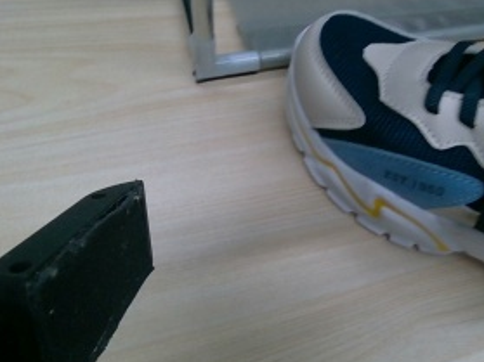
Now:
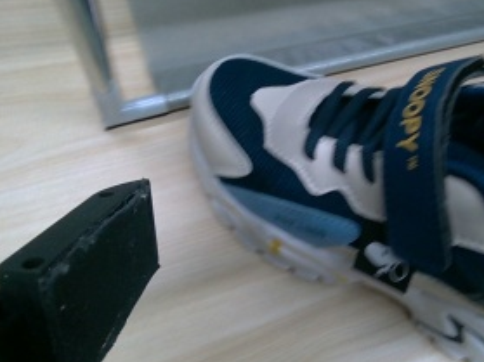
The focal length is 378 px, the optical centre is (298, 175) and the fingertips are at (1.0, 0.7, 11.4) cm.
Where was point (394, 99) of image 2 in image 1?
out of view
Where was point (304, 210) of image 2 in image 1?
[423, 165]
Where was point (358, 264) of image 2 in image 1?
[479, 225]
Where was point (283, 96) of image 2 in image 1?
[396, 52]
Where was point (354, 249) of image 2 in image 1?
[474, 211]
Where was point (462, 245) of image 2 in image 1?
out of view
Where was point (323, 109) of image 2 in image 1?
[445, 65]
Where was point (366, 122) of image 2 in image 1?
out of view
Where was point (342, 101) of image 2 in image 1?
[464, 58]
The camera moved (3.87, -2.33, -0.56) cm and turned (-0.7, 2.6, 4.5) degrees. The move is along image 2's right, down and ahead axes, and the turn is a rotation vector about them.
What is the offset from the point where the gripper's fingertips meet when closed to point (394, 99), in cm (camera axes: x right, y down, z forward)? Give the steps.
Match in image 1: out of view, so can't triangulate
Depth ≈ 15.1 cm
Right of the camera = (x − centre x) × depth ÷ focal length = (394 − 298) × 15.1 ÷ 378 = 3.8 cm
Down from the camera = (y − centre y) × depth ÷ focal length = (99 − 175) × 15.1 ÷ 378 = -3.0 cm
From the fingertips = (right, down, depth) − fingertips = (3.8, -3.0, 15.1) − (1.0, 0.7, 11.4) = (2.8, -3.7, 3.7) cm
Between the fingers? no
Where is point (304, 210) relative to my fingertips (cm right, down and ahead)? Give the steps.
Match in image 1: (423, 165)
Lens distortion: small
Without the rotation = (423, 165) rotated by (0.7, -2.6, -4.5) degrees = (403, 152)
Disparity in x = 403 − 304 = 99 px
Pixels from centre = 403 − 298 = 105 px
Depth = (focal length × move right − pixels from centre × move ahead) ÷ disparity = (378 × 3.87 − 105 × (-0.56)) ÷ 99 = (1462.86 − (-58.8)) ÷ 99 = 1521.66 ÷ 99 = 15.4 cm
Right of the camera = (x − centre x) × depth ÷ focal length = (304 − 298) × 15.4 ÷ 378 = 0.2 cm
Down from the camera = (y − centre y) × depth ÷ focal length = (210 − 175) × 15.4 ÷ 378 = 1.4 cm
From the fingertips = (right, down, depth) − fingertips = (0.2, 1.4, 15.4) − (1.0, 0.7, 11.4) = (-0.8, 0.7, 4.0) cm
Between the fingers? no
